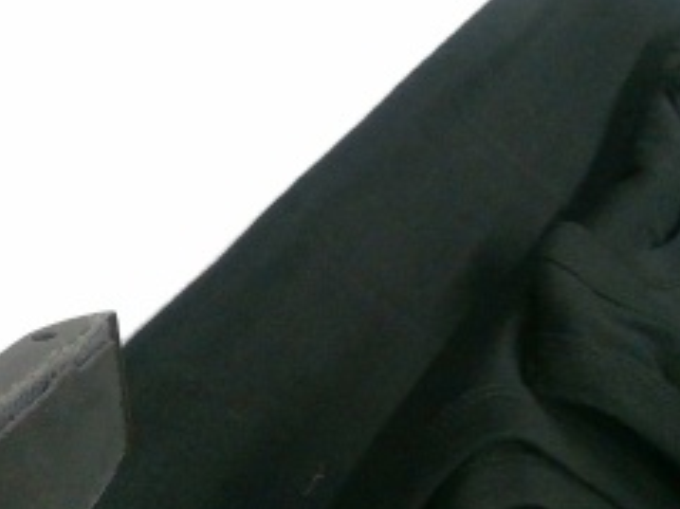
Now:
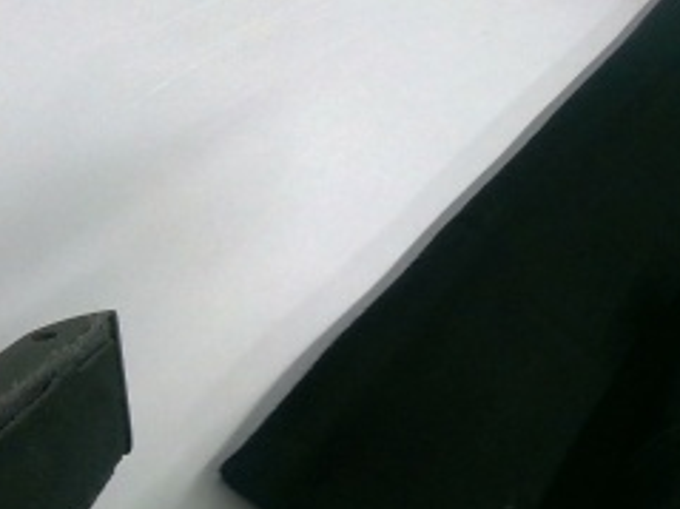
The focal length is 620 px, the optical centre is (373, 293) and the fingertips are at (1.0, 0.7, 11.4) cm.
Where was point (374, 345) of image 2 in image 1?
[181, 331]
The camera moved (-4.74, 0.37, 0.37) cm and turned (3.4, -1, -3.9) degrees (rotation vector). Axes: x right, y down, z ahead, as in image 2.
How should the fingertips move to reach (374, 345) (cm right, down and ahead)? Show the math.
In image 1: (181, 331)
Lens distortion: small
Without the rotation = (181, 331) rotated by (-3.4, 1, 3.9) degrees = (189, 355)
Parallax in x = 189 - 374 = -185 px
Pixels from centre = 189 - 373 = -184 px
Depth = (focal length * move right - pixels from centre * move ahead) / parallax = (620 * (-4.74) - (-184) * 0.37) / (-185) = (-2938.8 - (-68.08)) / (-185) = -2870.72 / (-185) = 15.5 cm
Right of the camera = (x - centre x) * depth / focal length = (374 - 373) * 15.5 / 620 = 0.0 cm
Down from the camera = (y - centre y) * depth / focal length = (345 - 293) * 15.5 / 620 = 1.3 cm
Offset = (right, down, depth) - fingertips = (0.0, 1.3, 15.5) - (1.0, 0.7, 11.4) = (-1.0, 0.6, 4.1) cm
If I closed now, would that point be between the fingertips? no
